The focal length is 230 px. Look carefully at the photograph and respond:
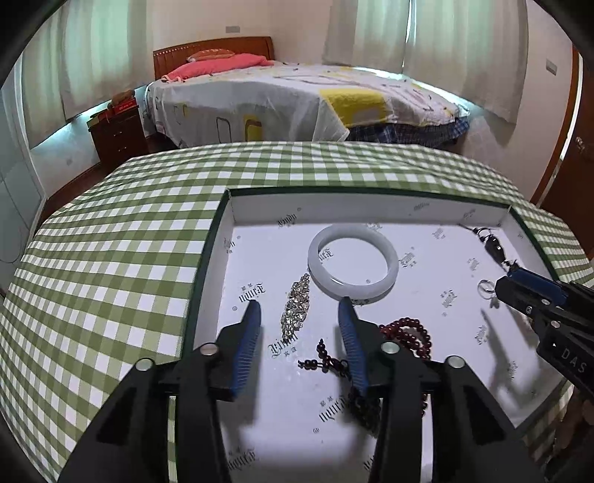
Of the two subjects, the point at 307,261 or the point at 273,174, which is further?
the point at 273,174

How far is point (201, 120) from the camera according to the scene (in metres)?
0.739

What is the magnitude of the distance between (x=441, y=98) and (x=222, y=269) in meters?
1.573

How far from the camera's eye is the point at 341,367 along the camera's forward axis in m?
0.117

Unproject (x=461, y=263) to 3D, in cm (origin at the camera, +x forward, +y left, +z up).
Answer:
(17.3, -15.1, -1.4)

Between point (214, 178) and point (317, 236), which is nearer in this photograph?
point (317, 236)

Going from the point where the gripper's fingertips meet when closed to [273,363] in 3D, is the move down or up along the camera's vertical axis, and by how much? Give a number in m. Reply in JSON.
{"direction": "down", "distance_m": 0.032}

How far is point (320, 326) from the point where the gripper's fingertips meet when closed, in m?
0.021

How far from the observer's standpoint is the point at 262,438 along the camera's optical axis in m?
0.089

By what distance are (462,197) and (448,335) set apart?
0.146m

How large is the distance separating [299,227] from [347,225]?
4.1 cm

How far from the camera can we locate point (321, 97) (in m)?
0.365

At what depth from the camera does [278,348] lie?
0.127 m

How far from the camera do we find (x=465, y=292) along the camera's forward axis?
152 mm

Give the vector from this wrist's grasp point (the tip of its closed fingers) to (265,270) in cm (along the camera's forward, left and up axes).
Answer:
(3.5, 2.5, 1.9)

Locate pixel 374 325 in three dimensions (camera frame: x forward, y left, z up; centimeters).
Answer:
(9.3, -3.3, -3.4)

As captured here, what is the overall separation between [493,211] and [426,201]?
0.370 feet

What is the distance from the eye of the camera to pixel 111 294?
142 millimetres

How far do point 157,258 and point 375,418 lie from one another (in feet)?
0.658

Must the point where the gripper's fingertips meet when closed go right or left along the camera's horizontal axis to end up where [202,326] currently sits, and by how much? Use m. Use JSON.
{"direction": "left", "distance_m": 0.054}

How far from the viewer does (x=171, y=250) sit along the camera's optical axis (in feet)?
0.582

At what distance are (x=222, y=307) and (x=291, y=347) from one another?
0.054m

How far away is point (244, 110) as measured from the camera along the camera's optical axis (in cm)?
52.7

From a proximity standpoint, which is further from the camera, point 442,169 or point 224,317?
point 442,169

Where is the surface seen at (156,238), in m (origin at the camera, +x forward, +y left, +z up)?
(0.187, 0.137, 0.009)

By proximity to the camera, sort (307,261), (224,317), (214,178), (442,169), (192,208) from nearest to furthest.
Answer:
1. (224,317)
2. (307,261)
3. (192,208)
4. (214,178)
5. (442,169)

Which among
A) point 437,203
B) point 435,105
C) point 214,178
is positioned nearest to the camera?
point 437,203
